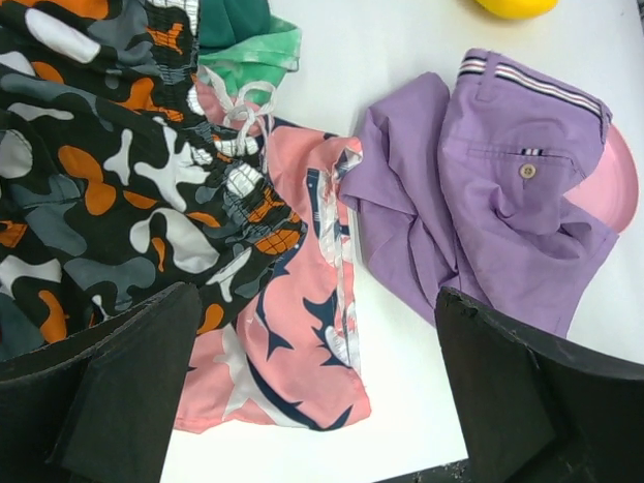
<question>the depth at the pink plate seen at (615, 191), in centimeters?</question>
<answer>59.4 centimeters</answer>
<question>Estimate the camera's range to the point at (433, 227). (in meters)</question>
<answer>0.433 meters</answer>
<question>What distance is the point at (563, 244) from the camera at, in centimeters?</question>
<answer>42.7 centimeters</answer>
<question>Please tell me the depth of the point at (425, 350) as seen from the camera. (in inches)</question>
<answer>17.6 inches</answer>
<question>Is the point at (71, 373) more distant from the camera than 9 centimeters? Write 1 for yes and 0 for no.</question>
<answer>0</answer>
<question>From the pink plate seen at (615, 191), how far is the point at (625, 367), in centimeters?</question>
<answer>65.1 centimeters</answer>
